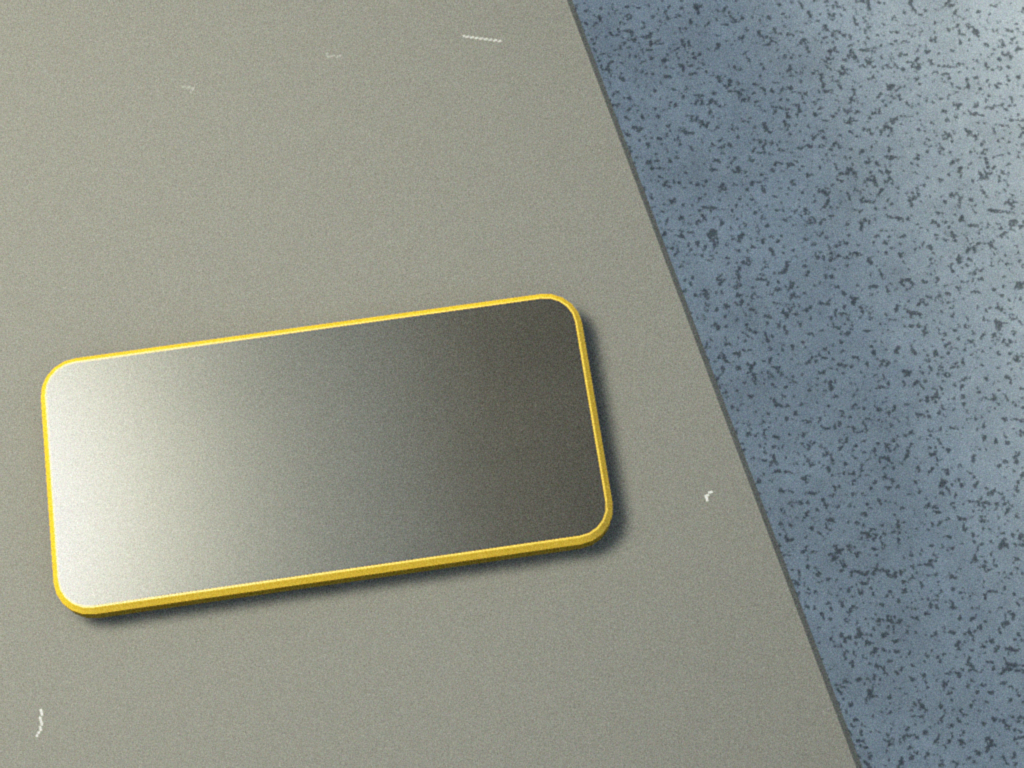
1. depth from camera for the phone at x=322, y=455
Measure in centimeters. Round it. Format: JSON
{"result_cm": 52}
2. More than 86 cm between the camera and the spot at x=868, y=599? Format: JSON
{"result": true}
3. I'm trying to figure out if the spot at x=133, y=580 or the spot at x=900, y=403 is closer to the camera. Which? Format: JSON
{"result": "spot at x=133, y=580"}
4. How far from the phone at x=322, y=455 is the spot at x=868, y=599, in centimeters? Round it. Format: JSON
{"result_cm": 67}
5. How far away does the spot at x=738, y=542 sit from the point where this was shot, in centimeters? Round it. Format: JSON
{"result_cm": 52}
